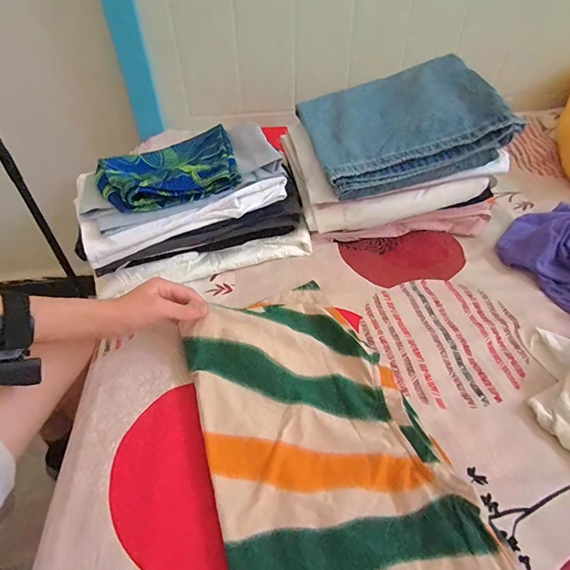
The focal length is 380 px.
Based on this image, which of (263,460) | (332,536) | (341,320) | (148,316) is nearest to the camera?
(332,536)

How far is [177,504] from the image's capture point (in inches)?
14.76

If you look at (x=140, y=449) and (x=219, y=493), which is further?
(x=140, y=449)

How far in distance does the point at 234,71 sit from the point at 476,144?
0.588m

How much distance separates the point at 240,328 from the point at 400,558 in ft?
0.974

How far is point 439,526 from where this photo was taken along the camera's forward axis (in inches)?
13.98

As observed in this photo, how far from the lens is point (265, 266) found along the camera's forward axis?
25.59 inches

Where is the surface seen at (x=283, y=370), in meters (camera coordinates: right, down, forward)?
(-0.002, 0.110, 0.483)

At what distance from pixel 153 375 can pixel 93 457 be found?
0.112 meters

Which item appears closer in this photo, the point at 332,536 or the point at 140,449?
the point at 332,536

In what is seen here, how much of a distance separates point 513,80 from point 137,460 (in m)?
1.204

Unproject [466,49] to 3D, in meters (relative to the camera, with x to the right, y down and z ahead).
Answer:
(0.434, -0.564, 0.897)

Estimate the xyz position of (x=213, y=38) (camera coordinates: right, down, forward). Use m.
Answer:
(-0.158, -0.542, 0.826)

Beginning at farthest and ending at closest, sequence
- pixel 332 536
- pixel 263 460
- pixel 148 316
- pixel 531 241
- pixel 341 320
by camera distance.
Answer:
pixel 531 241
pixel 341 320
pixel 148 316
pixel 263 460
pixel 332 536

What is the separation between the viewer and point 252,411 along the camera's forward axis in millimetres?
446

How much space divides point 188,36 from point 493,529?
0.986 metres

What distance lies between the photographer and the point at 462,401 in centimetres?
46.5

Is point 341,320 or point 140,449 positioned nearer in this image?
point 140,449

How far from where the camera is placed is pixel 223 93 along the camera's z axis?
2.975 ft

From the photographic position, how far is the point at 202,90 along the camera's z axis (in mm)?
888

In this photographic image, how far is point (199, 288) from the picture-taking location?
63.3cm

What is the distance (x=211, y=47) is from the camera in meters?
0.836

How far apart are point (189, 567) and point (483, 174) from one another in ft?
2.189
